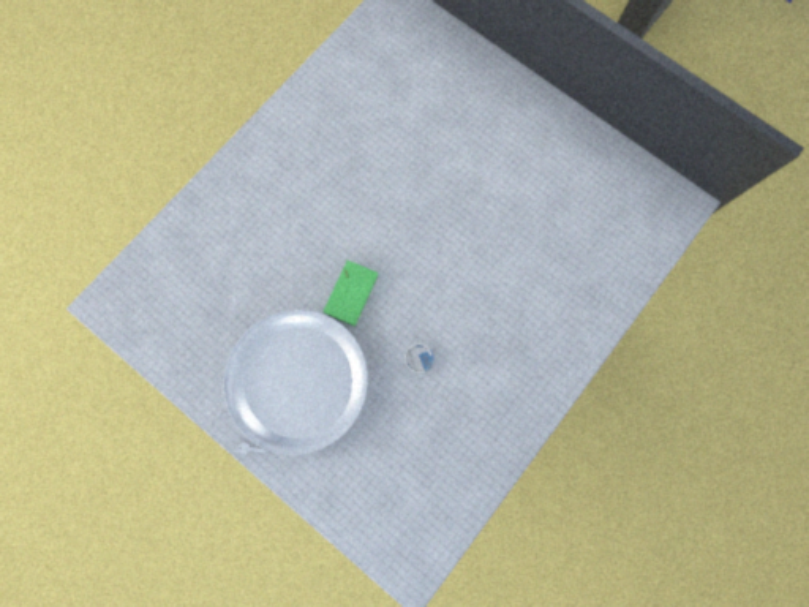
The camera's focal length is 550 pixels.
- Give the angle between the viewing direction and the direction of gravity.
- Around 12 deg
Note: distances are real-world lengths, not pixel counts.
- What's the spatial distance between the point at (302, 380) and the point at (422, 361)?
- Around 0.216 meters
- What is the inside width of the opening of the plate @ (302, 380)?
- Around 0.243 meters
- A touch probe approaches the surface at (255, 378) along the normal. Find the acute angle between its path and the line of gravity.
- Around 0 deg
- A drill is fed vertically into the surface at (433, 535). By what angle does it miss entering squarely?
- Around 0 deg
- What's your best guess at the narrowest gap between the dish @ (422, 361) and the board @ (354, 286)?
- Around 0.102 meters
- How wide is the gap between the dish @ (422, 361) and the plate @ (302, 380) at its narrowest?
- Around 0.069 meters
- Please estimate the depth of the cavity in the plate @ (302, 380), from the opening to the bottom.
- Around 0.031 meters
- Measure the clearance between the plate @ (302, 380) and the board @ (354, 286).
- Around 0.009 meters
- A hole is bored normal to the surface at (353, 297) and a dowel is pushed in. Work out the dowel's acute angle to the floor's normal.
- Around 0 deg
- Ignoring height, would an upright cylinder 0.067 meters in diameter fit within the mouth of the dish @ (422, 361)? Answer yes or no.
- No
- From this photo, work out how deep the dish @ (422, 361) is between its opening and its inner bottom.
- Around 0.010 meters
